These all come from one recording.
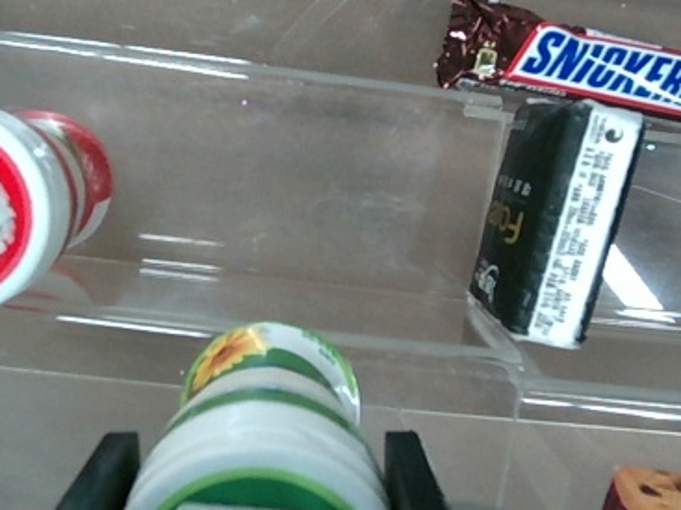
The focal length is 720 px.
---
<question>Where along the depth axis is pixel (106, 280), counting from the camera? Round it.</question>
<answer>32 cm</answer>
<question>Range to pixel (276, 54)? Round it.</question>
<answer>34 cm</answer>
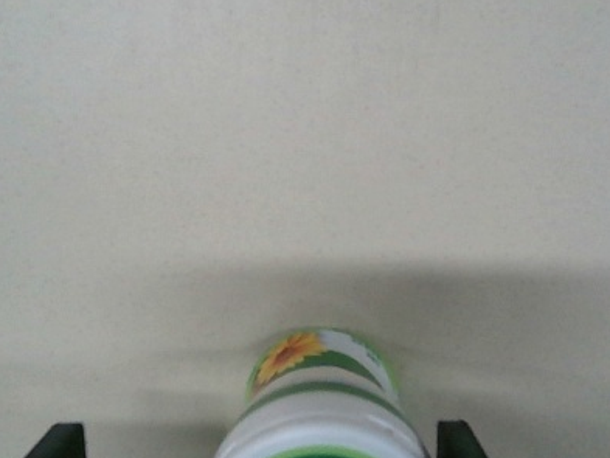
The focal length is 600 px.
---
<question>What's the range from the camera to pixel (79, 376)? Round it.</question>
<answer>21 cm</answer>
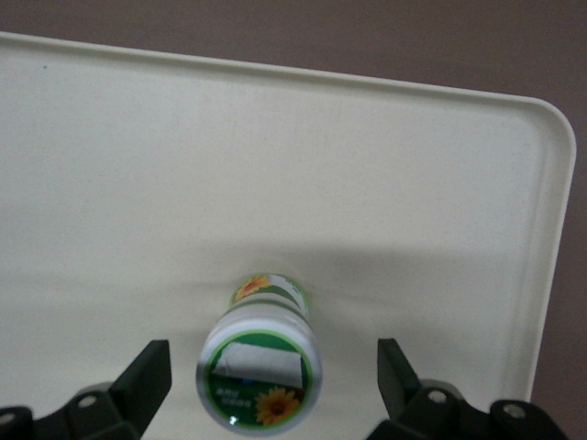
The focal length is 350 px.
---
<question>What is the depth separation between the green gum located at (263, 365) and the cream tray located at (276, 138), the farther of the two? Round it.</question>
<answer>7 cm</answer>
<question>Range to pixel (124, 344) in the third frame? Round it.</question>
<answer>23 cm</answer>
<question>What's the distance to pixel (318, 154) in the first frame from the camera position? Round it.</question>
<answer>35 cm</answer>
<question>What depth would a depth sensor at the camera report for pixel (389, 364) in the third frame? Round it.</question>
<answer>12 cm</answer>
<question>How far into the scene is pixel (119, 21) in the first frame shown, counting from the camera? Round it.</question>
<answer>33 cm</answer>
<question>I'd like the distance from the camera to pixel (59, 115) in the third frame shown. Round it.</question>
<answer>22 cm</answer>
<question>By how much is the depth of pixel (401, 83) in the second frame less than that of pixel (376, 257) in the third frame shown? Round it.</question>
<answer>3 cm</answer>
